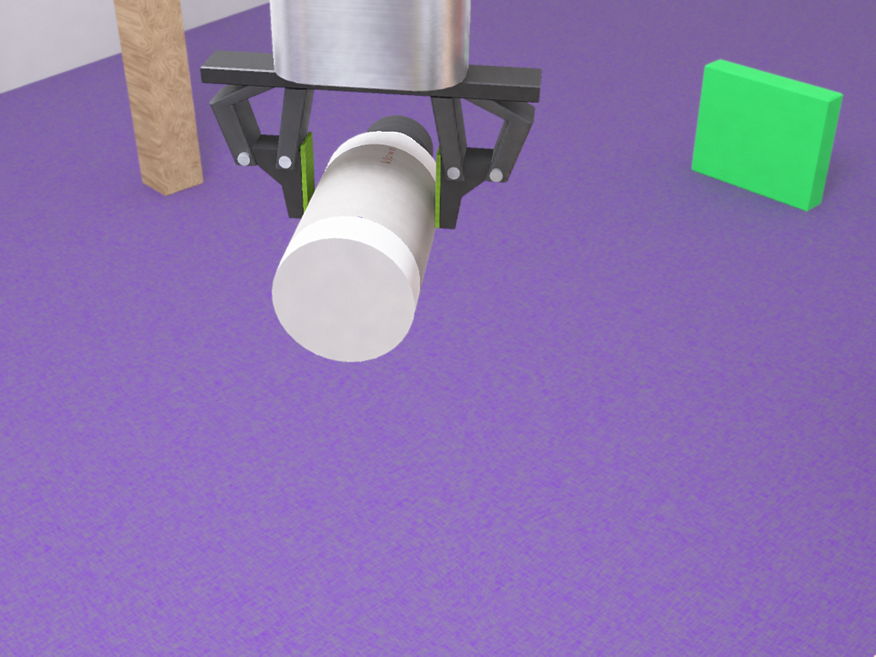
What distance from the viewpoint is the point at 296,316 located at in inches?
14.31

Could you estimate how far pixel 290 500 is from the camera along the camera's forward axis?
1827 mm

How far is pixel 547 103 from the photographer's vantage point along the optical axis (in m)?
3.347

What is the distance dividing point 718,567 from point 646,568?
111 millimetres

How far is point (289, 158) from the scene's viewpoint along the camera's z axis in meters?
0.392

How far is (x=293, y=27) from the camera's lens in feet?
1.168

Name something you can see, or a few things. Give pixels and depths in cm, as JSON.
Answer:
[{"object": "bottle", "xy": [362, 245], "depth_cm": 34.7}]

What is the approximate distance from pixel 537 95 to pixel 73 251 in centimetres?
236.1

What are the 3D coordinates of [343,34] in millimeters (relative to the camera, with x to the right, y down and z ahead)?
(-30, -94, 354)

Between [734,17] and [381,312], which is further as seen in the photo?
[734,17]

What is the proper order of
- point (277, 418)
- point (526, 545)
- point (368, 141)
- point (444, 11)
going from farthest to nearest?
point (277, 418) → point (526, 545) → point (368, 141) → point (444, 11)

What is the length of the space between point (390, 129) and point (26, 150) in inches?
113.01

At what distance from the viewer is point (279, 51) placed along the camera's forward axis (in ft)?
1.199

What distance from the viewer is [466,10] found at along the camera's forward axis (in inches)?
14.17

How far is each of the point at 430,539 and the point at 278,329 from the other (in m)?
0.696

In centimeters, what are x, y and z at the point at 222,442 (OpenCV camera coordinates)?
(-38.2, 20.3, 195.6)

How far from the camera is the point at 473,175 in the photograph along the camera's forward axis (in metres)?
0.391

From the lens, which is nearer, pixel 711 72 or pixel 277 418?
pixel 277 418
